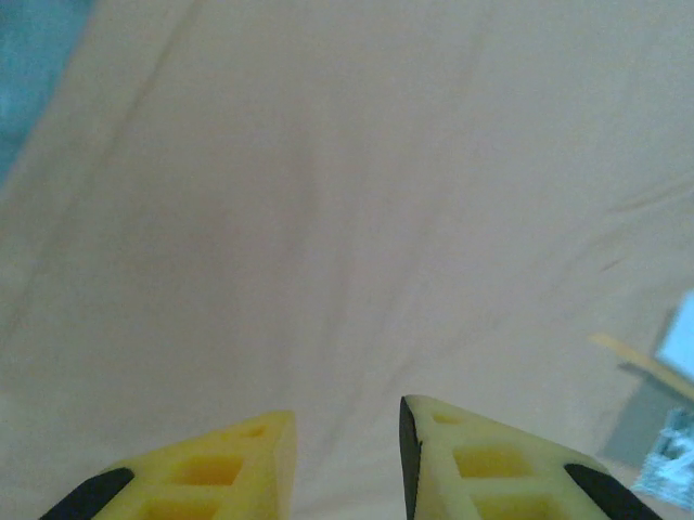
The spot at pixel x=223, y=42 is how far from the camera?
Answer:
4.9 inches from the camera.
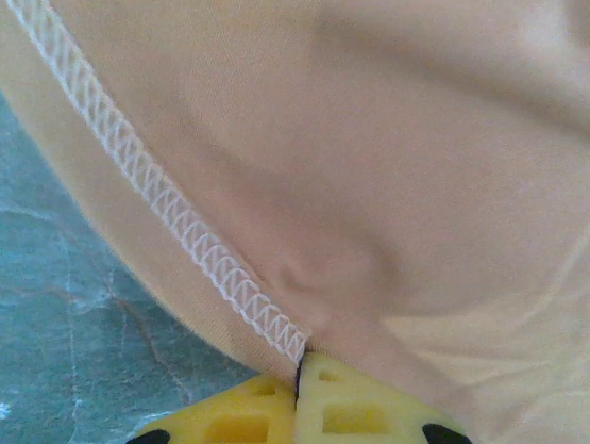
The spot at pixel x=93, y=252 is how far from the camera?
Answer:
3.8 inches from the camera.
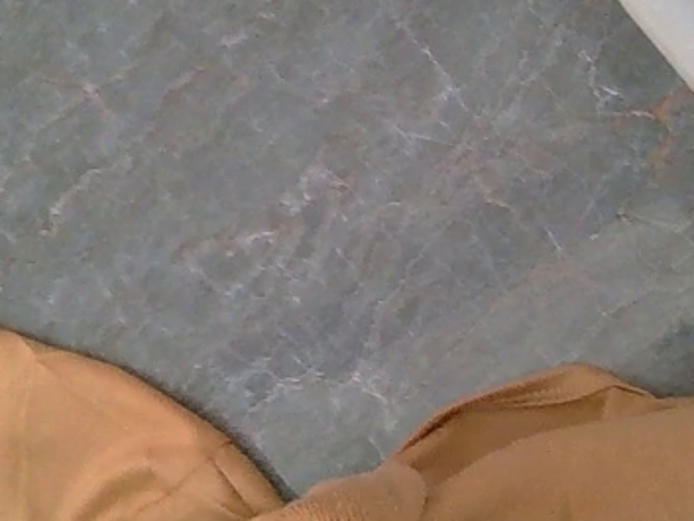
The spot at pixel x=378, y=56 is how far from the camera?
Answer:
12.6 inches from the camera.
